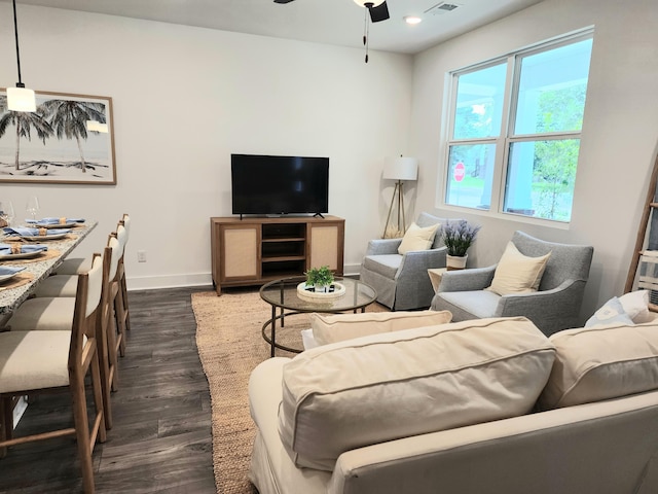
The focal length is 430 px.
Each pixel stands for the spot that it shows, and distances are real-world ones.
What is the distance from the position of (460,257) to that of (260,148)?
8.38 feet

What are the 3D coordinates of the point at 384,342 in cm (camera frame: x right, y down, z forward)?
(15, 26, 115)

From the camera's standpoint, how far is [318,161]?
5.01 metres

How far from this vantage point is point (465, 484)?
1028mm

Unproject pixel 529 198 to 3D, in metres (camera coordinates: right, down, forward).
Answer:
(1.89, -0.46, 4.04)

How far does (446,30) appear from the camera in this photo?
4.53 m

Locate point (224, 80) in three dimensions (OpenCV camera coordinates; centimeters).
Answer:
(-115, -182, 471)

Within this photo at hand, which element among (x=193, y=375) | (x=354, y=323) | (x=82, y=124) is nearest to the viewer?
(x=354, y=323)

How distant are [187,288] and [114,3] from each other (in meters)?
2.86

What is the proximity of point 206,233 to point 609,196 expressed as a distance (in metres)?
3.89

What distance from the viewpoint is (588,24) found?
10.9ft

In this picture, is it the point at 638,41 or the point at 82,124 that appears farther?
the point at 82,124

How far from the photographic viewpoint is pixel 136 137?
4.50 metres

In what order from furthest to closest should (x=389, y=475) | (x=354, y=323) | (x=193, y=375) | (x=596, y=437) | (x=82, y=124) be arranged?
(x=82, y=124), (x=193, y=375), (x=354, y=323), (x=596, y=437), (x=389, y=475)

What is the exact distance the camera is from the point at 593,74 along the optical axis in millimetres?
3297

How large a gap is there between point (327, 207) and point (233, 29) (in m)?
2.18

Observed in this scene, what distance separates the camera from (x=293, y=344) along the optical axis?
3.33 meters

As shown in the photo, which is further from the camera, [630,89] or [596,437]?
[630,89]

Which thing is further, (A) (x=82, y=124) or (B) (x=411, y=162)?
(B) (x=411, y=162)

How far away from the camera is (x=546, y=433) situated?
3.53ft

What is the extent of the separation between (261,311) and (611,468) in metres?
3.21

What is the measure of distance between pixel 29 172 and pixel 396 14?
3853mm

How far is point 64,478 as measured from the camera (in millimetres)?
1888
